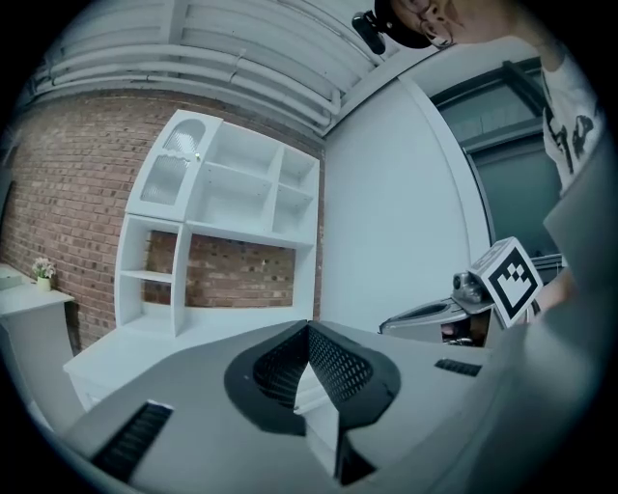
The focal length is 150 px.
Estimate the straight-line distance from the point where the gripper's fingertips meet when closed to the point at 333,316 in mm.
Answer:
1135

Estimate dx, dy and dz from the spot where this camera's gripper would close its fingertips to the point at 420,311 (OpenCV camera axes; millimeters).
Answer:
(157, 43, 64)

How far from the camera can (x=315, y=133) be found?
4.689ft

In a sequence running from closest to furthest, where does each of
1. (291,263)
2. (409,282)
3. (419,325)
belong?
(419,325) < (409,282) < (291,263)

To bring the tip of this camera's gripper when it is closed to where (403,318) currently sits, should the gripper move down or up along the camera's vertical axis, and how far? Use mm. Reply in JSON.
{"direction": "down", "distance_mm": 46}

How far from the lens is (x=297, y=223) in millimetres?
1083

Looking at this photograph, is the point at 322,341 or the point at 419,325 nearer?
the point at 322,341

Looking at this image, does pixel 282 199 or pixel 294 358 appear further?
pixel 282 199

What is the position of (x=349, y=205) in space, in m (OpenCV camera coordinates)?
(0.325, -0.321, 1.134)

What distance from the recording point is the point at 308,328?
0.098m

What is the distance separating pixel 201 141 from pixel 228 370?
94.2 cm

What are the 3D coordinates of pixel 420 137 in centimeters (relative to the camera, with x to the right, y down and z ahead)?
(69.9, -67.9, 65.4)

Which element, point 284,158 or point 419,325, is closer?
point 419,325

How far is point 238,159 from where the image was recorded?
905 millimetres

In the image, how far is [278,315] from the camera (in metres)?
0.932

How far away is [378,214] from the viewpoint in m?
0.900

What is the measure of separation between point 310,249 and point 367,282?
43.0cm

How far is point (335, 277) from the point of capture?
1.151m

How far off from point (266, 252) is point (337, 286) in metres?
0.602

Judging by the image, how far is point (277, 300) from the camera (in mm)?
1044

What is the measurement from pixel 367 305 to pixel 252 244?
2.881ft

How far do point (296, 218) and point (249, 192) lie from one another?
39.4 centimetres

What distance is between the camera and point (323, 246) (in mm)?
1331

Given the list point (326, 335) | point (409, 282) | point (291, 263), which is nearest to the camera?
point (326, 335)

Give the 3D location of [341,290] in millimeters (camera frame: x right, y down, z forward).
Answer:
(250, 347, 1079)

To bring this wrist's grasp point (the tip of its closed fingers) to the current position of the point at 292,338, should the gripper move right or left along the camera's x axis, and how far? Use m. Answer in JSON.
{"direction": "left", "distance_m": 0.018}

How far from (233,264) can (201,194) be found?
48.3cm
